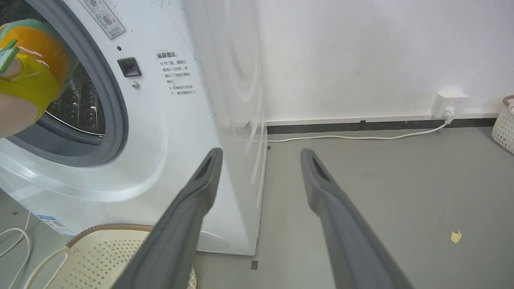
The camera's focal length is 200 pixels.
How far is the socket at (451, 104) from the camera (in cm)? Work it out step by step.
Actual size: about 11.6 cm
Edges: (433, 104), (466, 104)
Apparent size = 466 - 433 = 33 px
Distance = focal length * actual size / apparent size = 200 * 11.6 / 33 = 70.3 cm
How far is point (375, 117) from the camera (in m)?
0.77
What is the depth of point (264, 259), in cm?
49.4
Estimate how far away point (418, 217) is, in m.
0.52
